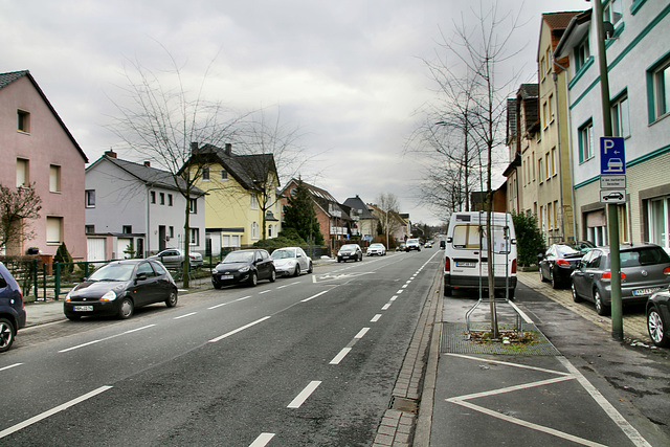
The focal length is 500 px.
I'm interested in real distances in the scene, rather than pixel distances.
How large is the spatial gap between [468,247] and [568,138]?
12.3 meters

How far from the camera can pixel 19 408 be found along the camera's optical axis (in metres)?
5.21

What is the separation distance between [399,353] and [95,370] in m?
4.42

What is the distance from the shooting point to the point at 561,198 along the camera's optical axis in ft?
78.8

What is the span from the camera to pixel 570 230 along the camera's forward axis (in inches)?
920

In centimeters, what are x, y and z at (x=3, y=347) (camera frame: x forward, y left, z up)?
(844, 558, -208)

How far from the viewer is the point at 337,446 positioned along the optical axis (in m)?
4.22

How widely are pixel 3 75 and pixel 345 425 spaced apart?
3013 cm

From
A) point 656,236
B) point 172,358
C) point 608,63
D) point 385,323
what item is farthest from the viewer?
point 608,63

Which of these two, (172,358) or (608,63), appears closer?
(172,358)

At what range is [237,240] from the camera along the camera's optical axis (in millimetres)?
51469

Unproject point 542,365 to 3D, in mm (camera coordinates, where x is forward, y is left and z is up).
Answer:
(6680, -2771, -1899)

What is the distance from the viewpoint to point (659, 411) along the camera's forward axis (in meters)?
4.86

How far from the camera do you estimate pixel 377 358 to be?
750 centimetres

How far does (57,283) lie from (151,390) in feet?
41.5

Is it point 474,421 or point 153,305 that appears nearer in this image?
point 474,421

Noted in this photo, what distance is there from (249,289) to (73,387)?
44.4 ft

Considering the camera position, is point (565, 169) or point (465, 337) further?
point (565, 169)

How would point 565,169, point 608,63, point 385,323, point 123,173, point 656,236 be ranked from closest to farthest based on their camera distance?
point 385,323, point 656,236, point 608,63, point 565,169, point 123,173

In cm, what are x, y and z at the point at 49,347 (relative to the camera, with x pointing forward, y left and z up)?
(887, 505, -219)

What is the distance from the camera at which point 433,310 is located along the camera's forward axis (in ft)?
40.4

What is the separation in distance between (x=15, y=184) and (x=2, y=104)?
413 cm

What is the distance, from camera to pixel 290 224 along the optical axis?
58906 mm
